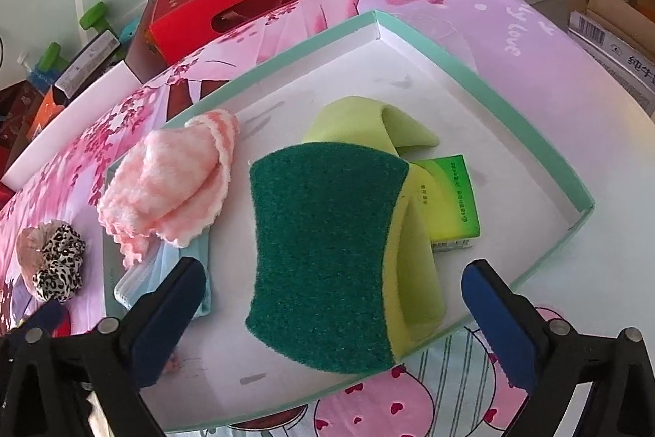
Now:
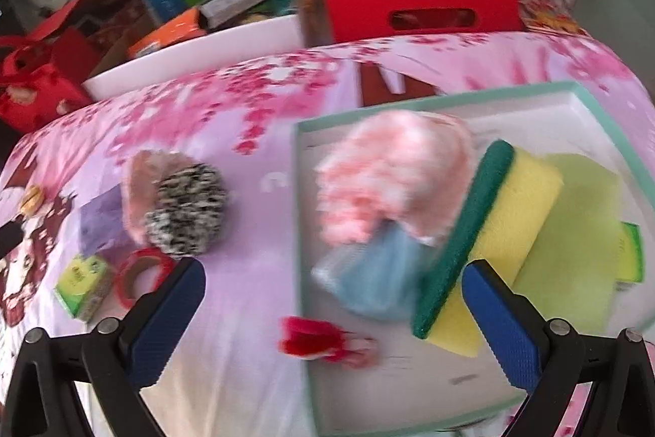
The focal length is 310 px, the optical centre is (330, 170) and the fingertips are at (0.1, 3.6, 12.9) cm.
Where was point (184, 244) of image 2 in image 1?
[55, 293]
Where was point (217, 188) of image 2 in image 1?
[77, 241]
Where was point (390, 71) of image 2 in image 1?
[193, 82]
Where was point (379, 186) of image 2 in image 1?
[116, 213]
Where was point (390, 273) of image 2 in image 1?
[154, 285]
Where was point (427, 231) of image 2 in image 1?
[179, 235]
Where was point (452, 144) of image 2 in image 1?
[197, 144]
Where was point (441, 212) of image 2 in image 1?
[202, 212]
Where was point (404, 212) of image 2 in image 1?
[147, 226]
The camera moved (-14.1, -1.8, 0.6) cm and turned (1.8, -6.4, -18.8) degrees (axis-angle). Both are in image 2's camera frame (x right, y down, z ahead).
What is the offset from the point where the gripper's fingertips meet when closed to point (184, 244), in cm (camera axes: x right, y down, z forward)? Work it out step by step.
Match in image 1: (55, 293)
Lens distortion: too large to triangulate
Depth by eye: about 18.8 cm
Right of the camera: about -9.8 cm
Down from the camera: about 5.0 cm
Offset = (right, down, depth) - fingertips = (-9.8, 5.0, 18.8) - (0.1, 3.6, 12.9) = (-9.9, 1.4, 5.9) cm
Between the fingers? no
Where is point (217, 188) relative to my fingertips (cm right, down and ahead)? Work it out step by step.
Match in image 1: (77, 241)
Lens distortion: too large to triangulate
Depth by eye: about 24.0 cm
Right of the camera: about -9.2 cm
Down from the camera: about 1.5 cm
Offset = (right, down, depth) - fingertips = (-9.2, 1.5, 24.0) - (0.1, 3.6, 12.9) = (-9.3, -2.1, 11.1) cm
Between the fingers? no
